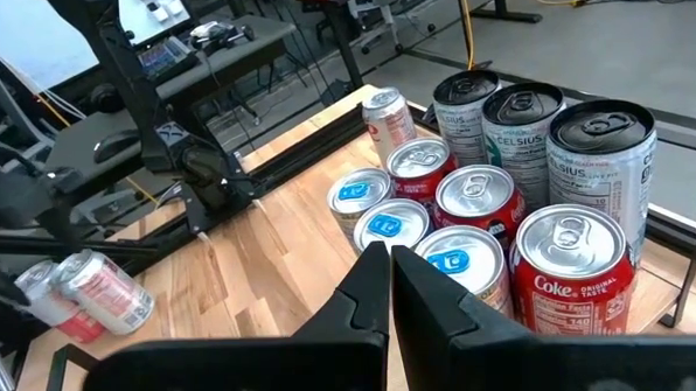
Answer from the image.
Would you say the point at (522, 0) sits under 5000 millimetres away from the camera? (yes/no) Yes.
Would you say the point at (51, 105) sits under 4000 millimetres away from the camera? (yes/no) Yes.
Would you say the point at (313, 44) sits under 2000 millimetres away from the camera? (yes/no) No.
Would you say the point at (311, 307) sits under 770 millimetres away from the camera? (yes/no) Yes.
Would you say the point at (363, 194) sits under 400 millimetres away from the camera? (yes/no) Yes.
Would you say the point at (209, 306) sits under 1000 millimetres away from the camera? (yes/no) Yes.
